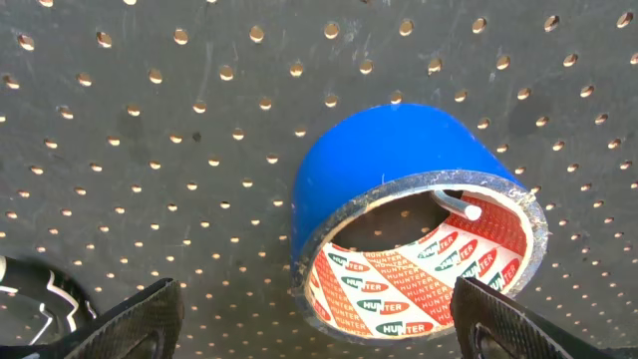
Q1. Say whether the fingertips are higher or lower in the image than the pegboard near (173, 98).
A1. lower

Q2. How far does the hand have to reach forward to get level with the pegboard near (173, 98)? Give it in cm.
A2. 6

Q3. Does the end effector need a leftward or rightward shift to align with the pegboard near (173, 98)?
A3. left

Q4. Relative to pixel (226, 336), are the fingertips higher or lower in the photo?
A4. higher

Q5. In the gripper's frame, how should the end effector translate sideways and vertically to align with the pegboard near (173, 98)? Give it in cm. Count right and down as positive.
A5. -6, -4

